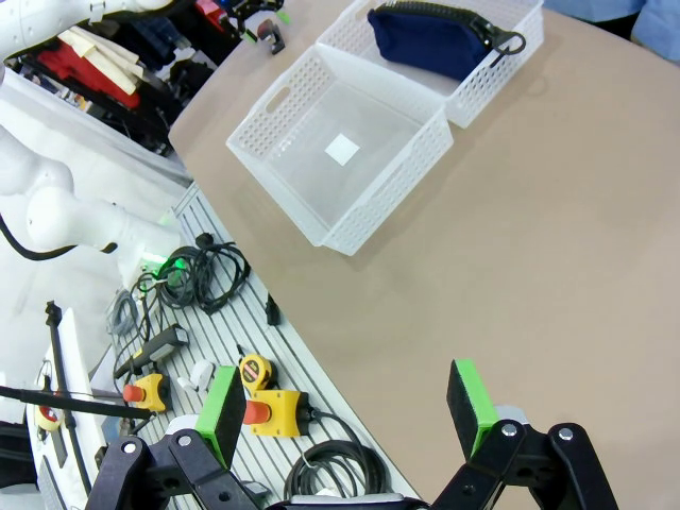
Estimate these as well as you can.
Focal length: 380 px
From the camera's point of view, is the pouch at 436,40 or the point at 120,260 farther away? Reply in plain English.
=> Comparing the point at 120,260 with the pouch at 436,40, the object at greater depth is the point at 120,260.
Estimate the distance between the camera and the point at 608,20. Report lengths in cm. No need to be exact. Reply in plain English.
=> The point at 608,20 appears at a camera distance of 40 cm.
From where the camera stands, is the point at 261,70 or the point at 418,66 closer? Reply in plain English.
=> Measured from the camera, the closer of the point at 261,70 and the point at 418,66 is the point at 418,66.
